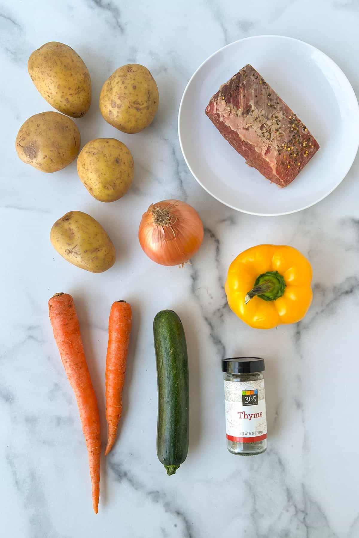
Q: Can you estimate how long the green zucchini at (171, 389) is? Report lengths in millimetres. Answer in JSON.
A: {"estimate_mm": 179}
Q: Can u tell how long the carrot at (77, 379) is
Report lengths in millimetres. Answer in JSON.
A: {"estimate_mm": 254}
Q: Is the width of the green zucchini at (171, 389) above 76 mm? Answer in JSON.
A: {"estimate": false}
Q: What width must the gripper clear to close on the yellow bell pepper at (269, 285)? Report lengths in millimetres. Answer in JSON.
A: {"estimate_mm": 88}
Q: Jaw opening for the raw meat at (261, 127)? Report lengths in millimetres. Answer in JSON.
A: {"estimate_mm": 74}
